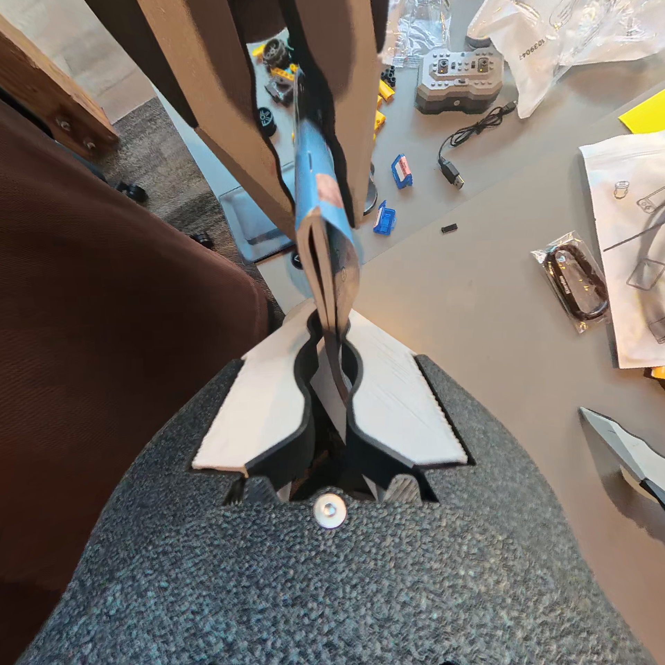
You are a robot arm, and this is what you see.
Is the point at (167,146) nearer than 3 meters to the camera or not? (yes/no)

yes

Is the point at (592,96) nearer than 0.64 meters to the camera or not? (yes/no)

yes

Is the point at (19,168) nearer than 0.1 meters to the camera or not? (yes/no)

no

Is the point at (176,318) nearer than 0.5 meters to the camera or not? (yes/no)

yes

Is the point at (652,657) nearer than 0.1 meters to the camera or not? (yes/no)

no

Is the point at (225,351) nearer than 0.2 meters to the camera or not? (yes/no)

no

